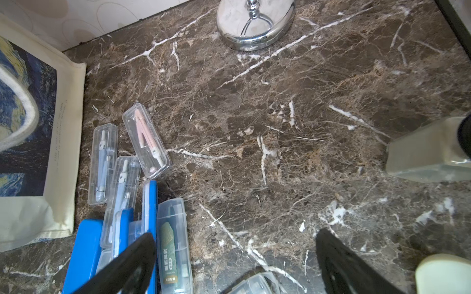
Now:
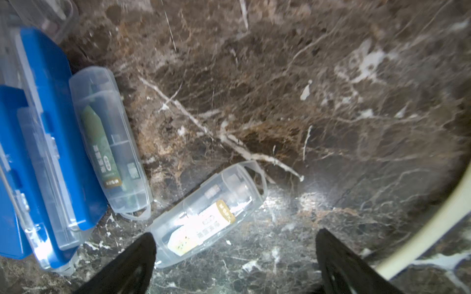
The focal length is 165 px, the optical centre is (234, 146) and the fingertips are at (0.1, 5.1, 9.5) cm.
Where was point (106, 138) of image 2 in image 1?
[173, 245]
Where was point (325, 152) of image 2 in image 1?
[319, 271]
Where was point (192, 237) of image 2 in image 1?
out of view
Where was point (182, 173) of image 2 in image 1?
[218, 276]
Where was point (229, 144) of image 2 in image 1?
[253, 257]
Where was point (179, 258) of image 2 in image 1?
out of view
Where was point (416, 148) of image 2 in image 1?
[381, 274]
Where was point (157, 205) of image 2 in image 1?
out of view
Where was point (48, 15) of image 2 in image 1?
[154, 164]
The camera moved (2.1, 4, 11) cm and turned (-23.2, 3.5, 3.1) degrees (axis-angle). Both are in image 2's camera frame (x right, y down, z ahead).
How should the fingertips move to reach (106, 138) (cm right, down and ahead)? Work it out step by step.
Same point in image 1: (173, 245)
Lens distortion: small
Corrected for the turn = (173, 245) rotated by (23.2, -3.5, -3.1) degrees = (174, 173)
Shift in x = 174 − 106 = 68 px
Pixels from centre = 174 − 234 = -60 px
Depth = (focal length × move right − pixels from centre × move ahead) ÷ shift = (165 × 2.1 − (-60) × 11) ÷ 68 = (346.5 − (-660)) ÷ 68 = 1006.5 ÷ 68 = 14.8 cm
Right of the camera = (x − centre x) × depth ÷ focal length = (106 − 234) × 14.8 ÷ 165 = -11.5 cm
Down from the camera = (y − centre y) × depth ÷ focal length = (138 − 146) × 14.8 ÷ 165 = -0.7 cm
Offset = (right, down, depth) − fingertips = (-11.5, -0.7, 14.8) − (0.1, 5.1, 9.5) = (-11.6, -5.8, 5.3) cm
Would closing now pinch that exact spot? no
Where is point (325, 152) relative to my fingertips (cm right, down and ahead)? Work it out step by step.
Same point in image 1: (319, 271)
Lens distortion: small, but non-square pixels can throw off triangulation
Estimated depth ≈ 13.6 cm
Right of the camera = (x − centre x) × depth ÷ focal length = (325 − 234) × 13.6 ÷ 165 = 7.5 cm
Down from the camera = (y − centre y) × depth ÷ focal length = (152 − 146) × 13.6 ÷ 165 = 0.5 cm
Offset = (right, down, depth) − fingertips = (7.5, 0.5, 13.6) − (0.1, 5.1, 9.5) = (7.4, -4.6, 4.1) cm
Would closing now pinch that exact spot? no
